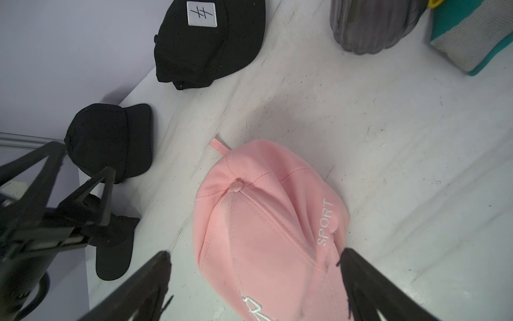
If you had to nudge the black cap at pixel (x=198, y=54) into the gripper's reach, which direction, right or left, in the camera frame would you nudge it?
A: left B: right
B
A scanner reads this picture one horizontal line at a time, beginning with the top line. Which of the pink cap at pixel (x=269, y=213) or the white tag at pixel (x=202, y=17) does it reach first?
A: the pink cap B: the white tag
B
With a depth crop keeping only points closer than some threshold, which of the pink cap at pixel (x=269, y=213) or the black cap at pixel (x=198, y=54) could be kept while the other is removed?
A: the black cap B: the pink cap
B
